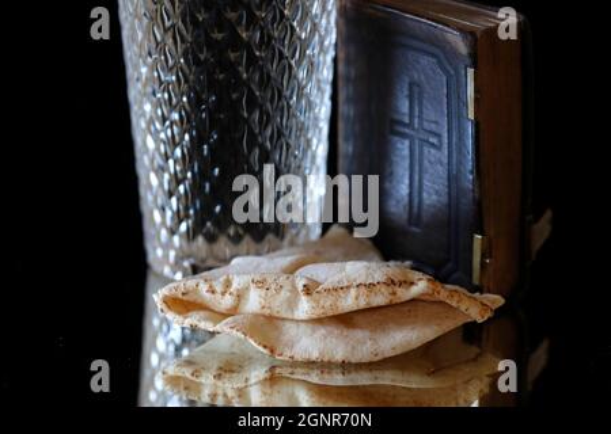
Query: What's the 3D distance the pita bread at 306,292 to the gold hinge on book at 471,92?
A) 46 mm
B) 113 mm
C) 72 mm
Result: B
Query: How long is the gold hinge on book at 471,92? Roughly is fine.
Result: 22 mm
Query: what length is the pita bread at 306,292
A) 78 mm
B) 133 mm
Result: B
